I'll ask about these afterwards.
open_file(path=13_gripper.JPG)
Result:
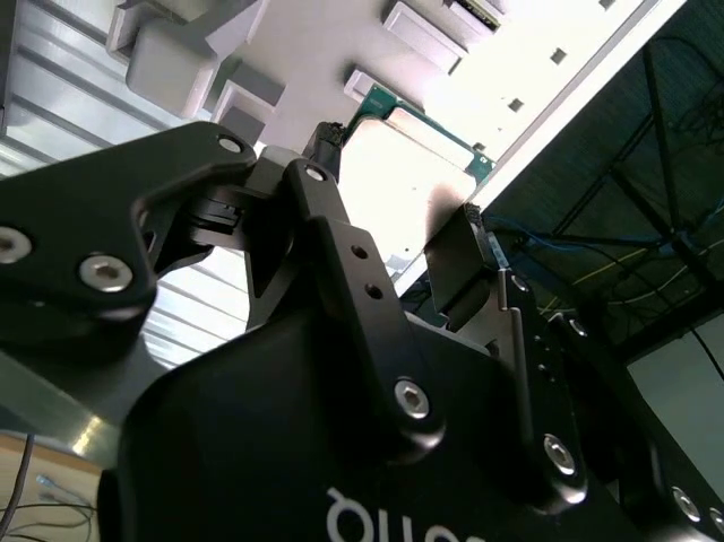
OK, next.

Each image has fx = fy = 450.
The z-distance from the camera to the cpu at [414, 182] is 14.5 cm.
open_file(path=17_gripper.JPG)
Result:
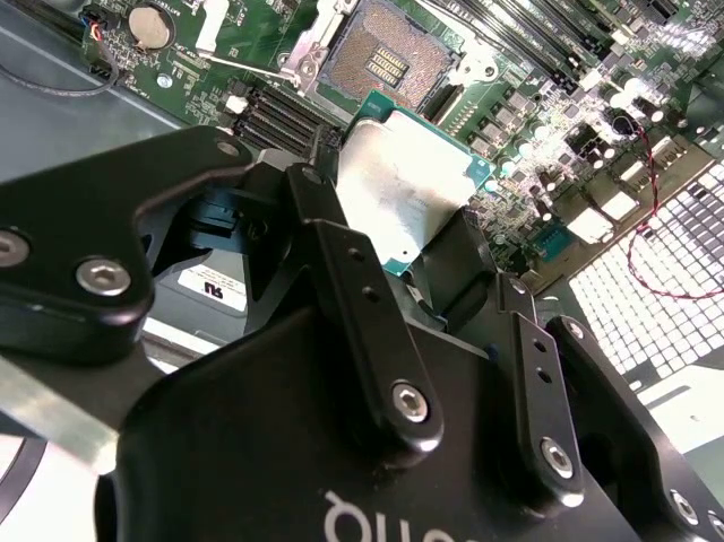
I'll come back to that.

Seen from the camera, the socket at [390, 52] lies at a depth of 23.5 cm.
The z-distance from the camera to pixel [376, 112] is 13.5 cm.
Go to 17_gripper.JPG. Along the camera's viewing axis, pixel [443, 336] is 10.0 cm out.
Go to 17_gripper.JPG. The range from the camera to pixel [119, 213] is 7.4 cm.
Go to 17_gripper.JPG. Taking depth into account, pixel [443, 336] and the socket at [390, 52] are 18.7 cm apart.
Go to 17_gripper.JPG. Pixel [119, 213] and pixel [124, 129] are 19.0 cm apart.
